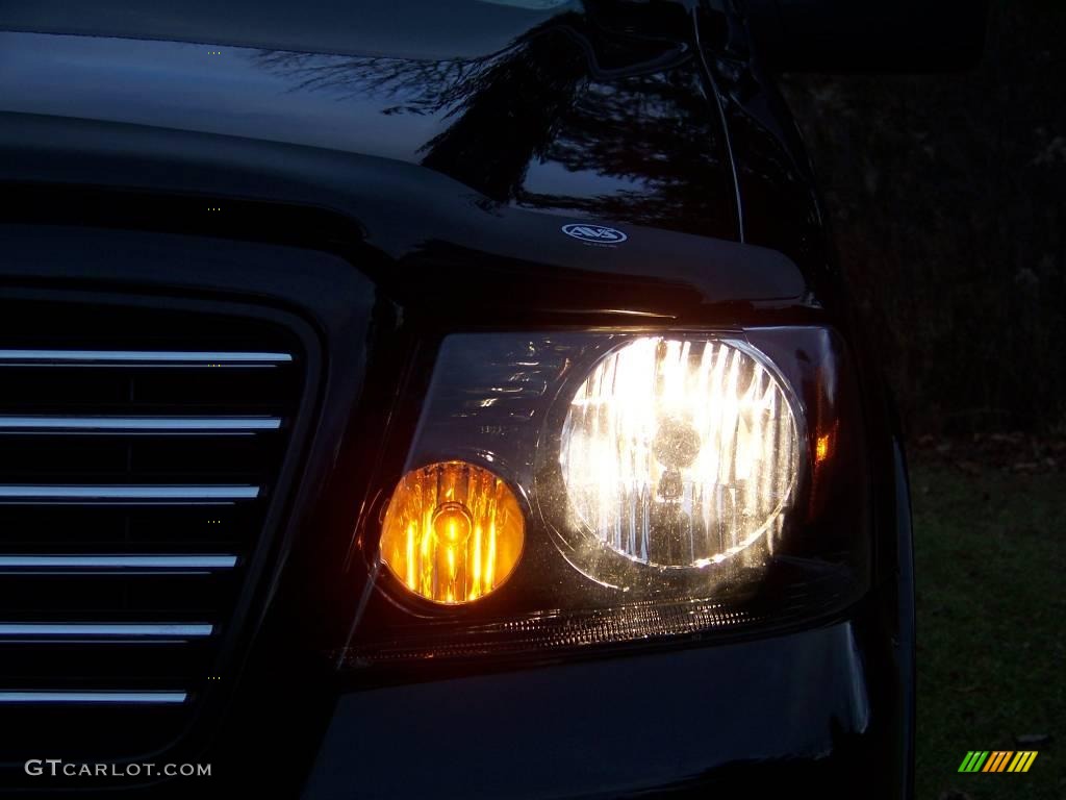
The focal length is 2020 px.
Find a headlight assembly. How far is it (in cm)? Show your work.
Position in the image: (618, 494)
Edge pixels: (358, 549), (861, 443)
Apparent span = sqrt((861 - 358)**2 + (549 - 443)**2) = 514 px
Real span ~ 41.8 cm
Depth = focal length * real span / apparent span = 2020 * 41.8 / 514 = 164.3 cm
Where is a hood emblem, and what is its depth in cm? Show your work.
Position in the image: (593, 233)
Edge pixels: (563, 228), (627, 238)
Apparent span = sqrt((627 - 563)**2 + (238 - 228)**2) = 65 px
Real span ~ 5.3 cm
Depth = focal length * real span / apparent span = 2020 * 5.3 / 65 = 164.7 cm
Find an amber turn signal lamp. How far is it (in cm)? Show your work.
Position in the image: (452, 532)
Edge pixels: (383, 561), (517, 503)
Apparent span = sqrt((517 - 383)**2 + (561 - 503)**2) = 146 px
Real span ~ 11.8 cm
Depth = focal length * real span / apparent span = 2020 * 11.8 / 146 = 163.3 cm
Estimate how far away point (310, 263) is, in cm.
160.1
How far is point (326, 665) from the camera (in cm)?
159.2
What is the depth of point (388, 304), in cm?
161.7
